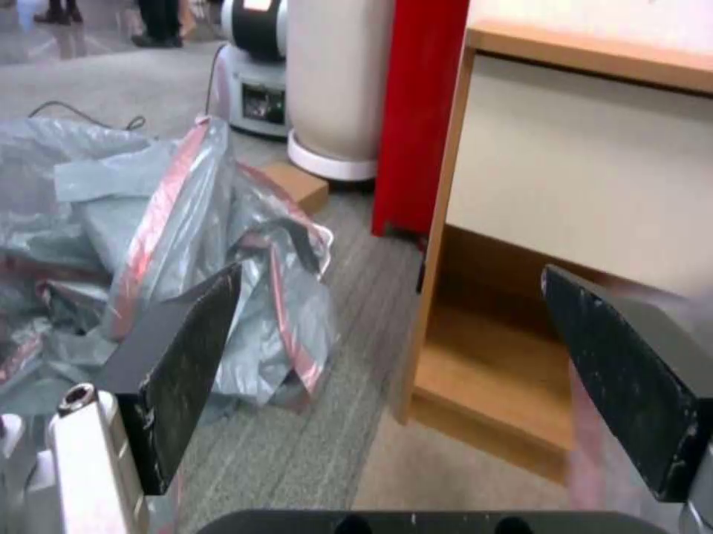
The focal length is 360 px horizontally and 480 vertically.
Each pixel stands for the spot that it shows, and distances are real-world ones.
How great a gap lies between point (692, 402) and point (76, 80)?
243.4cm

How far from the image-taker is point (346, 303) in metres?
0.797

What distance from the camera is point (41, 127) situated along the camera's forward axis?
595 millimetres

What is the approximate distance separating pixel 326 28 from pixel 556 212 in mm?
782

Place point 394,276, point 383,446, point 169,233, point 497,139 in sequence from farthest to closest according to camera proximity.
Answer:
point 394,276 → point 383,446 → point 169,233 → point 497,139

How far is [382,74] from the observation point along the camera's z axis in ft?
3.310

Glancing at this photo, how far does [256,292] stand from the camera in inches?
23.58

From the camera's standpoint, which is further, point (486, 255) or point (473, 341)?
point (486, 255)

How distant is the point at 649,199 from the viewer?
35.4 cm

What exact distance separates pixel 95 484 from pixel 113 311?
1.606ft

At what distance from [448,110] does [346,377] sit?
513 mm

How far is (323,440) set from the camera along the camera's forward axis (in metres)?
0.561

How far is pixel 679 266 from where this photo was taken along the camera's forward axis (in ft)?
1.201

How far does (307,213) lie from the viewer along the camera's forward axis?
3.432ft

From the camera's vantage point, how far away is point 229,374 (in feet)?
1.744

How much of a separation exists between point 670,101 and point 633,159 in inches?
1.70

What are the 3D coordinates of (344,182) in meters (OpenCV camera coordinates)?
(-0.044, -0.211, 1.201)

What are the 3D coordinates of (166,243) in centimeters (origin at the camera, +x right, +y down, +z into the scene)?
(-25.7, -2.5, 49.0)

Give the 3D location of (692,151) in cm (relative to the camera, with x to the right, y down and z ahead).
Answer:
(30.0, -7.9, 32.9)

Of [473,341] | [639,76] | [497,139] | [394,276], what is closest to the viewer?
[639,76]

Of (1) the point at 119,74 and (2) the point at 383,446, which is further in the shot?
(1) the point at 119,74

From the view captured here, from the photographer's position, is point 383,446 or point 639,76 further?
point 383,446
